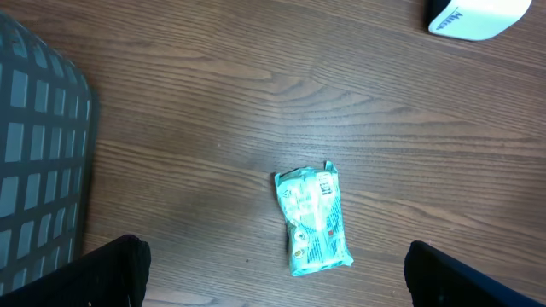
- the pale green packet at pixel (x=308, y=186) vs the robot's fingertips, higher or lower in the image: higher
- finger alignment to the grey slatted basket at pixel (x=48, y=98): 0.175 metres left; 0.017 metres up
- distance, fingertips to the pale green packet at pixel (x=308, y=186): 0.230 metres
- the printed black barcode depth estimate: 0.325 metres
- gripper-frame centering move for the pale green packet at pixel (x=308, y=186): 0.040 metres right; 0.103 metres down
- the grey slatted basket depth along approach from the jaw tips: 0.139 metres
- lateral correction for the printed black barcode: 0.058 metres right
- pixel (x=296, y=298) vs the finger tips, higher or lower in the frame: lower
